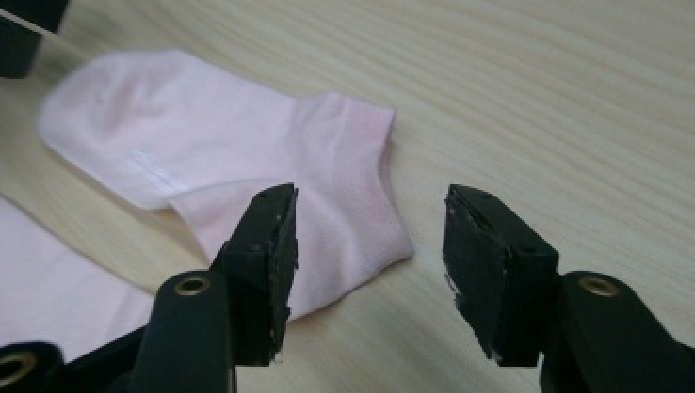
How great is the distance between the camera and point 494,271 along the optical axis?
7.6 cm

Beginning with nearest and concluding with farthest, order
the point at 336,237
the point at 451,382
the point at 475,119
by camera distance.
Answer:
the point at 451,382
the point at 336,237
the point at 475,119

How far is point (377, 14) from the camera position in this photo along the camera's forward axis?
214 mm

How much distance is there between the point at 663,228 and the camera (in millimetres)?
151

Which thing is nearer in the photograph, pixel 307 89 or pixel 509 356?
pixel 509 356

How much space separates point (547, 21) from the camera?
20.2 cm

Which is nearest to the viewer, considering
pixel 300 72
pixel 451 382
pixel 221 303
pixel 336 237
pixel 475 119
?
pixel 221 303

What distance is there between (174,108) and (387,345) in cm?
14.6

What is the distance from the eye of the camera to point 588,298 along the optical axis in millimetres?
67

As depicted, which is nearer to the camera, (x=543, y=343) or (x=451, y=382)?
(x=543, y=343)

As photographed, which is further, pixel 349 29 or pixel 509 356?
pixel 349 29

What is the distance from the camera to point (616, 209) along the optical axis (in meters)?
0.16

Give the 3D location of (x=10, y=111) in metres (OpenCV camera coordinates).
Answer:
(-0.173, -0.044, 0.203)

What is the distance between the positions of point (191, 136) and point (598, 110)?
18.0 cm

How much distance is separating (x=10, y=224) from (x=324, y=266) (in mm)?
136

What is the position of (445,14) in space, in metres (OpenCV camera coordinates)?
(0.050, -0.094, 0.210)

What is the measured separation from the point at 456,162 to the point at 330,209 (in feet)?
0.18

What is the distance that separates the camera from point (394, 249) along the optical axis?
15.5 centimetres

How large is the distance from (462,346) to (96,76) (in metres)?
0.22

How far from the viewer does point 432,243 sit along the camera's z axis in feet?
0.51

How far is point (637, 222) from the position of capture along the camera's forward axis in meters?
0.15

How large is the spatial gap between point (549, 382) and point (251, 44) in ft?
0.65

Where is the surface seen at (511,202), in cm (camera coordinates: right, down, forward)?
(6.3, 0.2, 16.1)
